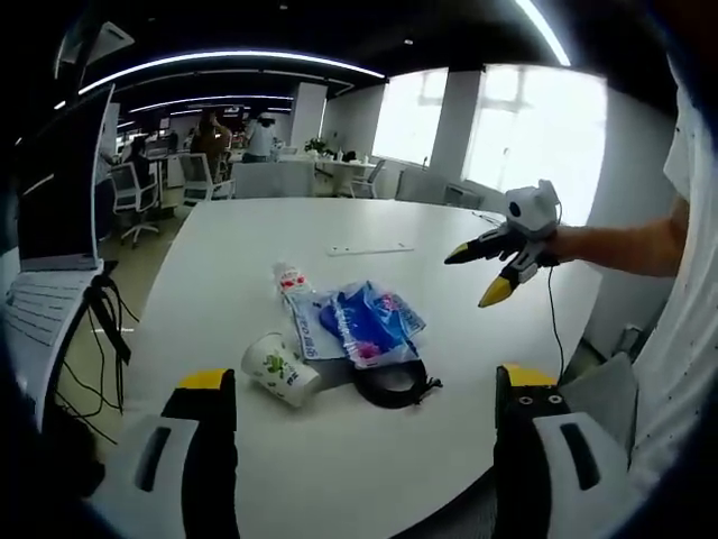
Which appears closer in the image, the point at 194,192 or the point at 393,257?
the point at 393,257

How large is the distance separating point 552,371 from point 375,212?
92.3 cm

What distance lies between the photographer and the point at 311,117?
16.380ft

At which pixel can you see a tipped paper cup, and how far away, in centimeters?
(276, 367), 23.6 centimeters

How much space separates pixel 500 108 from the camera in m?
2.065

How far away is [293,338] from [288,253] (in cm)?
34.2

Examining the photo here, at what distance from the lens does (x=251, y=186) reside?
1055 millimetres

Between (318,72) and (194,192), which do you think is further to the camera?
(318,72)

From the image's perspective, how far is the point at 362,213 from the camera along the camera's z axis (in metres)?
1.012

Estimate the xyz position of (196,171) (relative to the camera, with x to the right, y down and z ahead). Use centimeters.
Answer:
(-173.9, -98.7, 183.7)

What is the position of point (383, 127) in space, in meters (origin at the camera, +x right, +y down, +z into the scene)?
(0.360, -2.800, 4.161)

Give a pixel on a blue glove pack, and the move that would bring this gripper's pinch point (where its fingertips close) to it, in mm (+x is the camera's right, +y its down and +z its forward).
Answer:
(361, 320), offset (-2, 26, 208)

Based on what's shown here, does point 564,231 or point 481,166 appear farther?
point 481,166

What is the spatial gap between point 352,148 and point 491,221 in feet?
15.252

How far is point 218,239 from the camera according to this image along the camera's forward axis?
59.0 centimetres

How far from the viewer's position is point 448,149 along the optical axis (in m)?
2.898

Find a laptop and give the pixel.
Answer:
(51, 213)

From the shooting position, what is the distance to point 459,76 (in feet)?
7.788

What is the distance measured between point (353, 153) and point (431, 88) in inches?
70.01

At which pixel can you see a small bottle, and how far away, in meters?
(294,280), 0.394 meters

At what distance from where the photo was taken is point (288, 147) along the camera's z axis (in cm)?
394.1

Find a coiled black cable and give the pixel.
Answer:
(393, 385)

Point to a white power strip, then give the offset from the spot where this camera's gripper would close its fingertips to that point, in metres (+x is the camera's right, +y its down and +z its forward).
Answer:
(370, 248), offset (0.019, -0.104, 0.578)
